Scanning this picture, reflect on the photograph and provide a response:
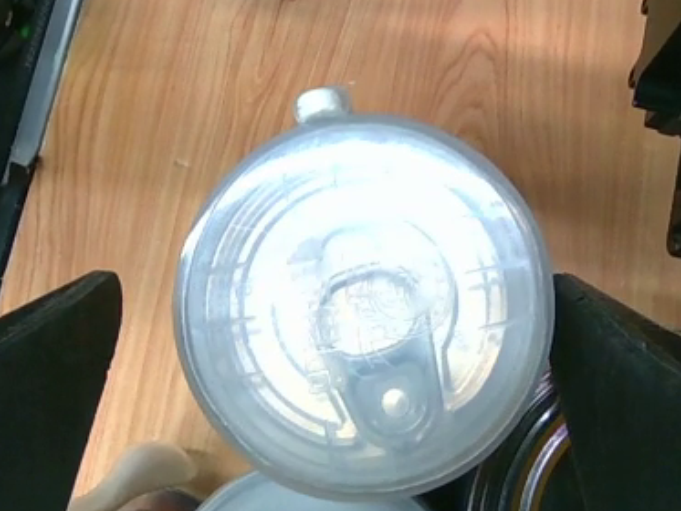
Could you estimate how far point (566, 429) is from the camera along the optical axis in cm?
14.1

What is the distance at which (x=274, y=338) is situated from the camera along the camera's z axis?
0.121 meters

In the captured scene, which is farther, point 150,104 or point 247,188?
point 150,104

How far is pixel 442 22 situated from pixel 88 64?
146mm

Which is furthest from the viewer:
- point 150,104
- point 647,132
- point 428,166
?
point 150,104

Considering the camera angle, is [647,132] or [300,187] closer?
[300,187]

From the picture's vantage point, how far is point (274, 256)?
0.397 ft

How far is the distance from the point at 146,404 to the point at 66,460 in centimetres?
14.1

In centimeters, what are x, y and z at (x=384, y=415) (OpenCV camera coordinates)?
(0.7, 2.6, 11.9)

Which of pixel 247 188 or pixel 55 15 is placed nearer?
pixel 247 188

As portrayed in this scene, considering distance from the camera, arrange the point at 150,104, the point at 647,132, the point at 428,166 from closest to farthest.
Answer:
the point at 428,166
the point at 647,132
the point at 150,104

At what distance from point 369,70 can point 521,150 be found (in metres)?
0.067

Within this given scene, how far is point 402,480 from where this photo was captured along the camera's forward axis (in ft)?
0.394

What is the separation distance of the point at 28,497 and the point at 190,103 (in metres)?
0.195

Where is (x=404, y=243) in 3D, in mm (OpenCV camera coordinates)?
(11, -2, 118)

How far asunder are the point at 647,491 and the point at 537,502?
2.00 inches

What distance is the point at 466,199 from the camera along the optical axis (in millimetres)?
119

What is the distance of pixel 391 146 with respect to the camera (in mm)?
119

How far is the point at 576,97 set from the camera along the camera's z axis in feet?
0.872

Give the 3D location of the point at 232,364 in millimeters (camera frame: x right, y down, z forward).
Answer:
(-18, 18, 123)

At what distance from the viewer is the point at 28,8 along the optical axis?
0.924ft

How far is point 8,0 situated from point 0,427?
22.0 centimetres

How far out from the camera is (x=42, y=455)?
119 millimetres
